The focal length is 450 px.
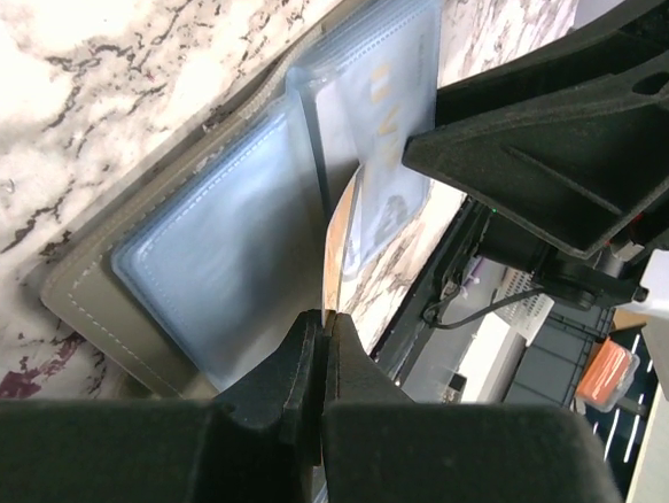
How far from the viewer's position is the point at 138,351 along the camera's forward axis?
0.111 metres

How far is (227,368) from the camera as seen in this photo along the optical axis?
13.8 centimetres

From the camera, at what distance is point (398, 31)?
0.137m

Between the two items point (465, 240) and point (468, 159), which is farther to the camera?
point (465, 240)

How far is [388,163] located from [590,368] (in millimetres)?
2572

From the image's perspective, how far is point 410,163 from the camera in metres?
0.175

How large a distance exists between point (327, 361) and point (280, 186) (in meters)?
0.051

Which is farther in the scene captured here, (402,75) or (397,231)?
(397,231)

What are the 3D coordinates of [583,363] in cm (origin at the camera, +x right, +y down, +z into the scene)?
(131.9, 59.2, 231.1)

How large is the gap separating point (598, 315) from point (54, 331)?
279.2cm

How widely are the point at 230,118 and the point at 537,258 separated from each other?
37.0cm

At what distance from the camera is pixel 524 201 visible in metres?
0.173

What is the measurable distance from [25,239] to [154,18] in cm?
4.8

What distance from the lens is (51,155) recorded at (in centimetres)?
8.2

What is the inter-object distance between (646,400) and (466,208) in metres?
2.729

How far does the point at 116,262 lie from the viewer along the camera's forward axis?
0.300ft

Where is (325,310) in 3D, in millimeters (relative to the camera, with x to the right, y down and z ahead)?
(-3, 18, 136)

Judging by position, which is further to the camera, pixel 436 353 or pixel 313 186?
pixel 436 353

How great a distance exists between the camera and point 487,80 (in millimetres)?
177

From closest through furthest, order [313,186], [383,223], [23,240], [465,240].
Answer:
1. [23,240]
2. [313,186]
3. [383,223]
4. [465,240]

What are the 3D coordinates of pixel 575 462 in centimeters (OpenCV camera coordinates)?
(1.6, 1.4, 3.0)

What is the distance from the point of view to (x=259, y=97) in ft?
0.381

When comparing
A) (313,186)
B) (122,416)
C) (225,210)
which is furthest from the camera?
(313,186)
